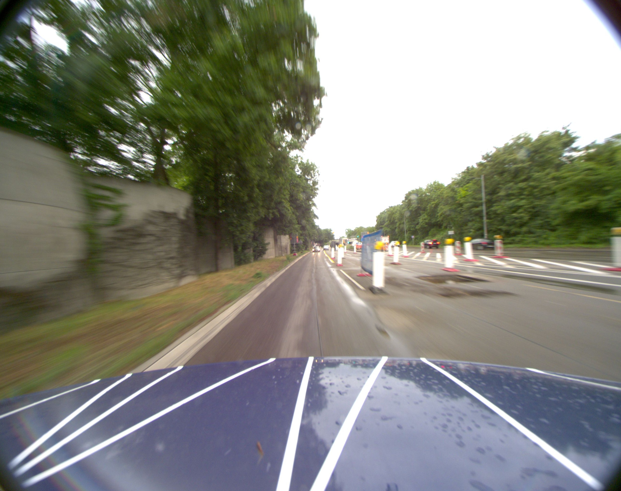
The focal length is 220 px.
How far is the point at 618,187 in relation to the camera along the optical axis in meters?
20.0

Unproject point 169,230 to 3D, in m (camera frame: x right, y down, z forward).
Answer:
(-5.88, -0.73, 9.02)

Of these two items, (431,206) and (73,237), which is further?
(431,206)

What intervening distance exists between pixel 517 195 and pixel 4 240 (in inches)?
1552

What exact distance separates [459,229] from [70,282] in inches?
1904

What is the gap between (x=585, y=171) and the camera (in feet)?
65.7

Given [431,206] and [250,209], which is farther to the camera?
[431,206]

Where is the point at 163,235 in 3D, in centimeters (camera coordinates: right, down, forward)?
(-596, -48, 875)

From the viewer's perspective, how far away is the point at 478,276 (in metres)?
9.65

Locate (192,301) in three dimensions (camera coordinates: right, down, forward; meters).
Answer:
(-3.51, 1.57, 6.43)

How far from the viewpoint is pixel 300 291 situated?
8.01 metres

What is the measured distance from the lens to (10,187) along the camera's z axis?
4573 mm

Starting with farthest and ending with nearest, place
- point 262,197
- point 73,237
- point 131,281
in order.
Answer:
point 262,197 → point 131,281 → point 73,237

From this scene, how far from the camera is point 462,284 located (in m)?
9.25

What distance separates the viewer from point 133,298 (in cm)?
790

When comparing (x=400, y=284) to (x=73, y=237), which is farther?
(x=400, y=284)

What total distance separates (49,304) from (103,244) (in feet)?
9.74

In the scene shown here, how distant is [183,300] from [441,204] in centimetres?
5487

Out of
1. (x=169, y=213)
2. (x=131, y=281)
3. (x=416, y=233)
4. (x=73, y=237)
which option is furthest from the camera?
(x=416, y=233)

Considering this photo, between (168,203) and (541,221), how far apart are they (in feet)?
116

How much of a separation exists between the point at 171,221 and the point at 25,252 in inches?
179

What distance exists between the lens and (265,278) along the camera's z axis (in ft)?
34.1

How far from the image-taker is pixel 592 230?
20003 millimetres
